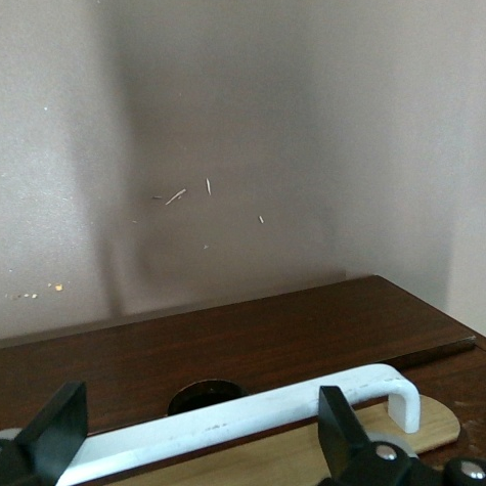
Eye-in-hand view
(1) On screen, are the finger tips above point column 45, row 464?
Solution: Yes.
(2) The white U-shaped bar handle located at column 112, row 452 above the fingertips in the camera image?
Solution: No.
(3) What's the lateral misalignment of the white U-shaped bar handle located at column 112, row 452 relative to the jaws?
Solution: About 0.029 m to the left, I think.
